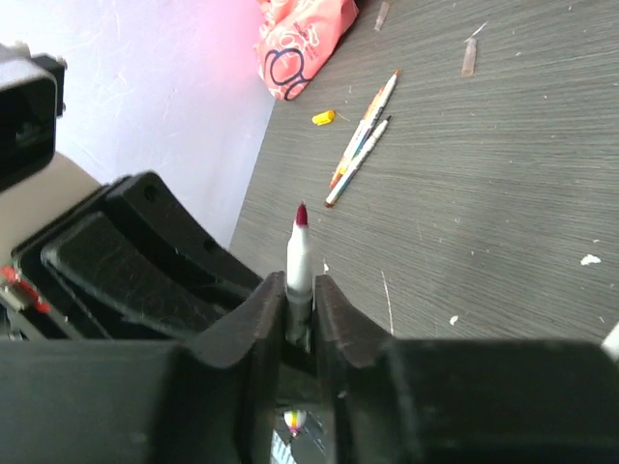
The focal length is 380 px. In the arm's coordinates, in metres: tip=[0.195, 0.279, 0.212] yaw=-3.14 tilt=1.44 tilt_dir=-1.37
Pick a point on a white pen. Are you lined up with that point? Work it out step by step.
White pen: pixel (300, 275)
Where the gripper would land if lowered vertically: (545, 339)
Offset right in the image ≈ 0.024 m (as if seen from straight overhead; perspective puts the point's pixel left of the landing spot)
Offset up in the image ≈ -0.009 m (as if seen from straight overhead; perspective puts the point's pixel above the landing spot)
Image right, in the arm's axes = (cos(yaw), sin(yaw)) = (cos(-3.14), sin(-3.14)) = (-1.000, -0.002)
Image up, in the arm's axes = (-sin(yaw), cos(yaw)) = (0.002, -1.000)
Move = offset right × image right + offset up × image up = 0.024 × (-1.000, -0.002) + (-0.009) × (0.002, -1.000) = (-0.024, 0.009) m
New position = tip + move = (0.195, 0.279) + (-0.024, 0.009) = (0.171, 0.288) m
Length of the move = √((-0.024)² + 0.009²) = 0.026 m
Lined up (within 0.02 m)? 0.026 ≥ 0.02, so no
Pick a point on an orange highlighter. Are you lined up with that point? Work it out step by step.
Orange highlighter: pixel (358, 135)
Where the gripper would land if lowered vertically: (545, 339)
Offset right in the image ≈ -0.141 m
Offset up in the image ≈ 0.265 m
Image right, in the arm's axes = (cos(yaw), sin(yaw)) = (cos(-3.14), sin(-3.14)) = (-1.000, -0.002)
Image up, in the arm's axes = (-sin(yaw), cos(yaw)) = (0.002, -1.000)
Move = offset right × image right + offset up × image up = -0.141 × (-1.000, -0.002) + 0.265 × (0.002, -1.000) = (0.142, -0.265) m
New position = tip + move = (0.195, 0.279) + (0.142, -0.265) = (0.337, 0.014) m
Length of the move = √(0.142² + (-0.265)²) = 0.301 m
Lined up (within 0.02 m)? 0.301 ≥ 0.02, so no
